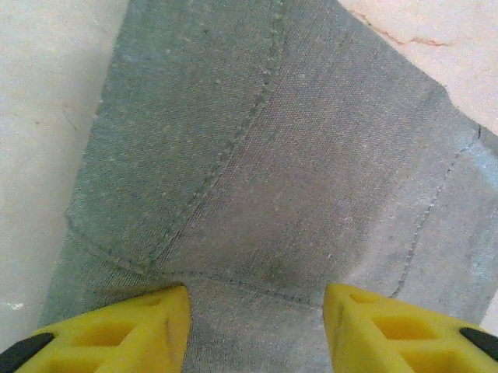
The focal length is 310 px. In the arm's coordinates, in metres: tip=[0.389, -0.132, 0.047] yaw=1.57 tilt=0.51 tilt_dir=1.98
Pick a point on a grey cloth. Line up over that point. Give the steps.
Grey cloth: pixel (274, 158)
Spot straight below the gripper: (222, 262)
Error right in the picture ≈ 0.023 m
Error up in the picture ≈ 0.037 m
Picture right, in the arm's axes = (cos(yaw), sin(yaw)) = (cos(1.57), sin(1.57)) = (0.001, 1.000)
Picture up, in the arm's axes = (-sin(yaw), cos(yaw)) = (-1.000, 0.001)
Move = error right × picture right + error up × picture up = 0.023 × (0.001, 1.000) + 0.037 × (-1.000, 0.001) = (-0.037, 0.023) m
Goal = tip + move = (0.389, -0.132) + (-0.037, 0.023) = (0.352, -0.109) m
Length of the move = √((-0.037)² + 0.023²) = 0.044 m
Lined up to begin with (within 0.02 m)? 0.044 ≥ 0.02, so no
